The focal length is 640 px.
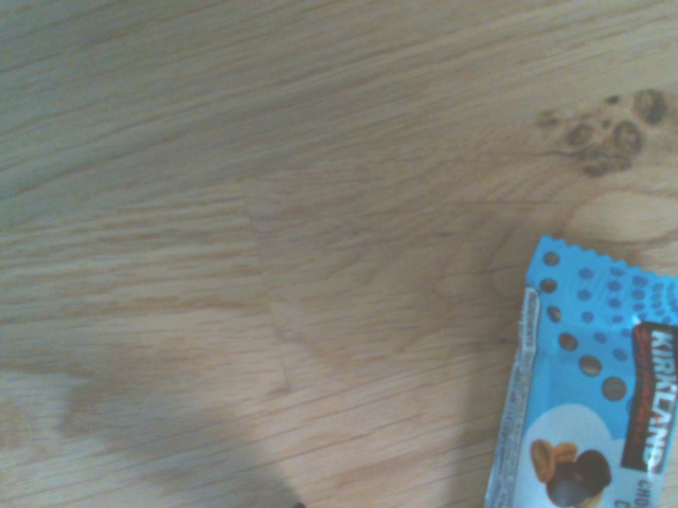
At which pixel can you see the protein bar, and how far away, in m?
(586, 402), 0.132 m

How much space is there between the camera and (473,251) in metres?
0.150

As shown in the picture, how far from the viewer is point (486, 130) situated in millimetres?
150

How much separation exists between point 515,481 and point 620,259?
0.182ft

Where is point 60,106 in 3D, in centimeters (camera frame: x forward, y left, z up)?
(15.3, 6.6, 3.3)

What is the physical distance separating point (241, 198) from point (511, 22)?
0.246ft

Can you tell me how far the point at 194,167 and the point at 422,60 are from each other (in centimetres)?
5.9

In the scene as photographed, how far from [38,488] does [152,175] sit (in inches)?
3.09

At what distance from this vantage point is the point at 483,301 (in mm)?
150

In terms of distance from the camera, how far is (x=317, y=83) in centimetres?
15.1

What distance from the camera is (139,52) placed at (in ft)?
0.500

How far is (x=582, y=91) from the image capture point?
0.490ft

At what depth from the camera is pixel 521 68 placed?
0.492 feet

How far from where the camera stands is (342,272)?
15.1 centimetres

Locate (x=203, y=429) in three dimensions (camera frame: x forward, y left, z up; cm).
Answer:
(15.1, 3.2, -4.3)
